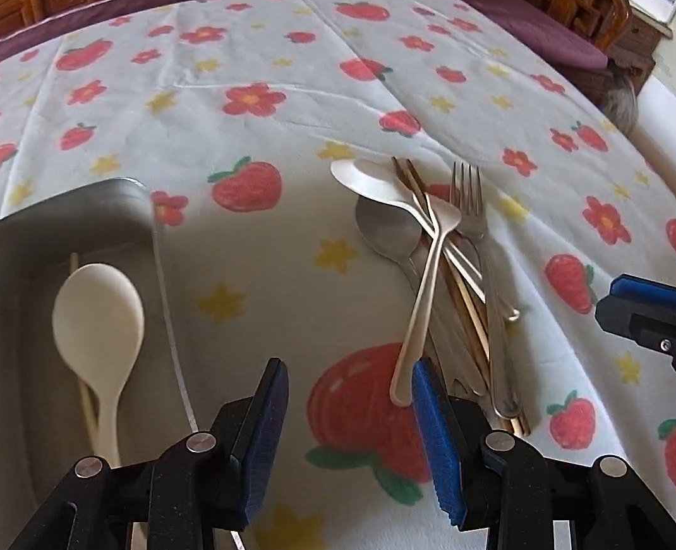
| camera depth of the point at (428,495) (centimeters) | 17 |
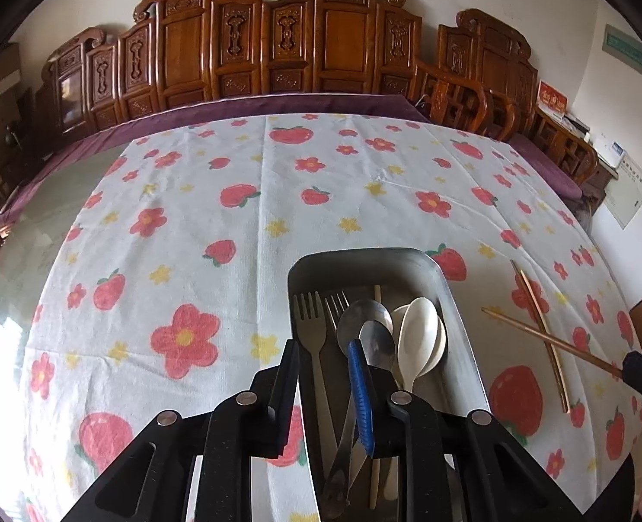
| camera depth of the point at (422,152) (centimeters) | 44 |
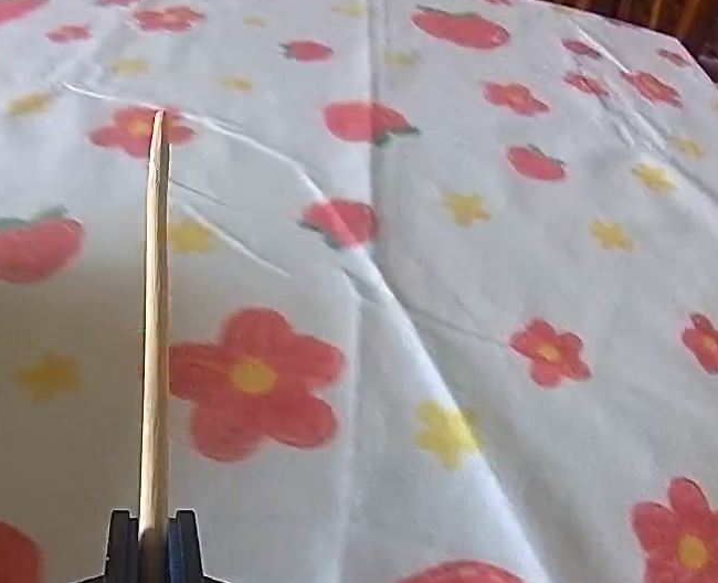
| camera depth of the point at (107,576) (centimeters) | 9 |
